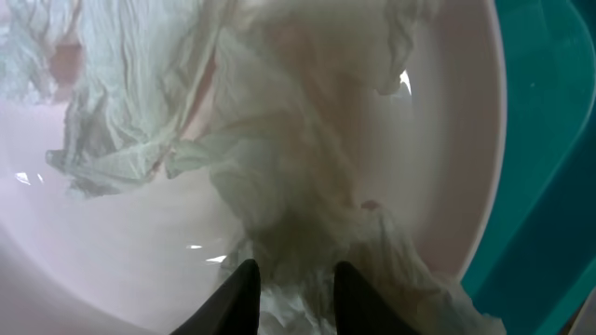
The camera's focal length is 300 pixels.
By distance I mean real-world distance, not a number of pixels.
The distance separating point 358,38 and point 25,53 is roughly 4.2 in.
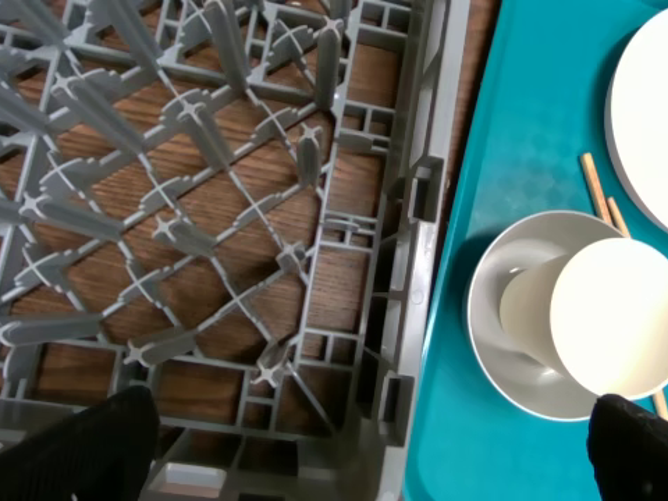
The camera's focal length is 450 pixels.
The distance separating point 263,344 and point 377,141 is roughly 5.7 in.
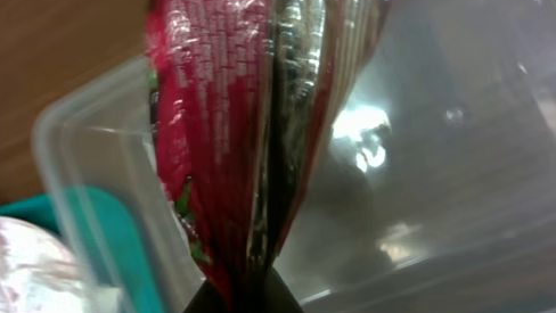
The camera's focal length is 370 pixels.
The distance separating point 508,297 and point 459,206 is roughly 2.7 in.
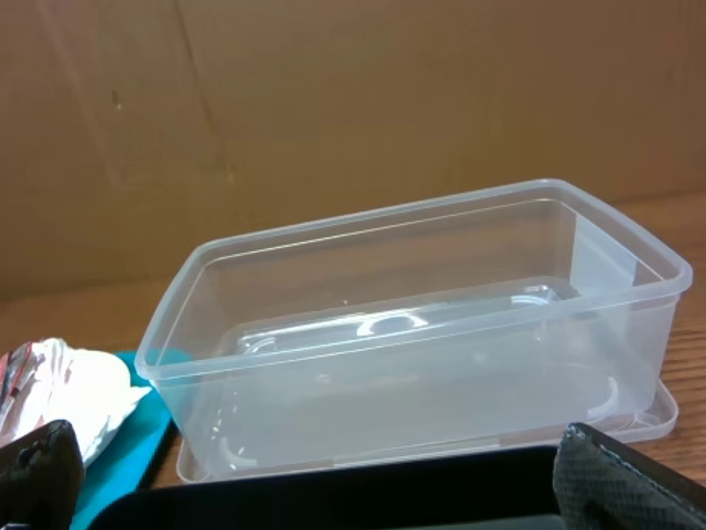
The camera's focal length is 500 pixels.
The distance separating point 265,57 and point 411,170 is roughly 8.3 in.
